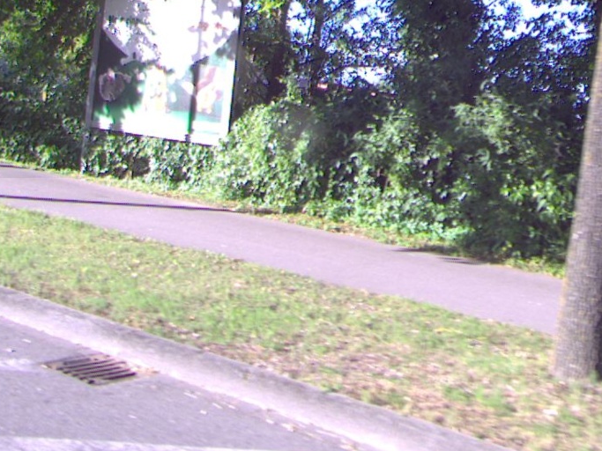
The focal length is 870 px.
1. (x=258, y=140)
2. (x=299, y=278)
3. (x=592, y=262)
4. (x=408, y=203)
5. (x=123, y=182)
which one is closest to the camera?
(x=592, y=262)

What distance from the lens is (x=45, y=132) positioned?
18702mm

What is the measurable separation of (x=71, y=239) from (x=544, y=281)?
16.4 ft

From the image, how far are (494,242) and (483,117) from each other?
6.08ft

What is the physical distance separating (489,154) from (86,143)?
33.6ft

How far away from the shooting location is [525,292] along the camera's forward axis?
8.63 meters

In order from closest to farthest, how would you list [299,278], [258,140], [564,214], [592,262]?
[592,262]
[299,278]
[564,214]
[258,140]

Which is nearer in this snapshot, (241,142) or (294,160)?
(294,160)

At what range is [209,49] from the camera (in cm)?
1612

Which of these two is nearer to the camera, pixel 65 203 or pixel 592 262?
pixel 592 262

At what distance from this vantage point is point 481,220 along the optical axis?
11385 millimetres

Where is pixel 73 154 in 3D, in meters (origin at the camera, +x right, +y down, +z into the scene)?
(-4.78, -1.49, 19.05)

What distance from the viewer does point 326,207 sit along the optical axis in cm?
1282

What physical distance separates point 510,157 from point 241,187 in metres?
4.64

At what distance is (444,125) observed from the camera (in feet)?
38.2

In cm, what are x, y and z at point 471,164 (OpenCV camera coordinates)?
(240, -82, 1198)

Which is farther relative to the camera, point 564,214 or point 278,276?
point 564,214

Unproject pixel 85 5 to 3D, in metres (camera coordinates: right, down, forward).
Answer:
(-4.28, -4.25, 17.61)

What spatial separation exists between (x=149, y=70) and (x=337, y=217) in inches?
243

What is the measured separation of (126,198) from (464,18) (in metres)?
6.51

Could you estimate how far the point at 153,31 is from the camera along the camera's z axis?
55.8 feet

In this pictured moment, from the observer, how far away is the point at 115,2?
17676 millimetres

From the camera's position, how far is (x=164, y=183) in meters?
17.0
